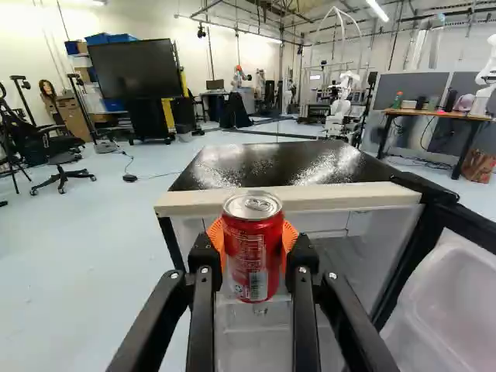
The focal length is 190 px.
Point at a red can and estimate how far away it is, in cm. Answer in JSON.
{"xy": [256, 238], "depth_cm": 15.3}
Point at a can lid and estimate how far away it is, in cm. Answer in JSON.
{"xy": [256, 205], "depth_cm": 17.2}
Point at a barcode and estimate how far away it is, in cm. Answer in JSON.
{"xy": [257, 278], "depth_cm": 18.1}
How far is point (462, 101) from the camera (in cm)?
215.8
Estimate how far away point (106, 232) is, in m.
1.450
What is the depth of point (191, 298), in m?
0.116
